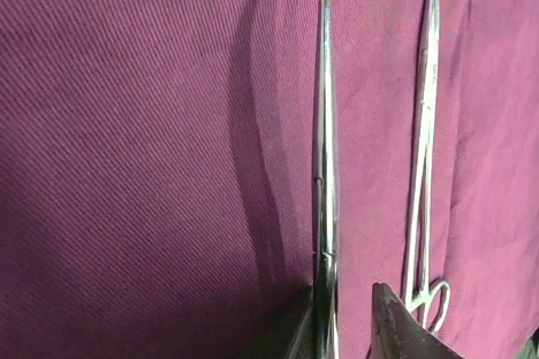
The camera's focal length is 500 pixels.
Based on this wrist cam shot, is the cloth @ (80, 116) left of where the TCP is now? (Y/N)
Y
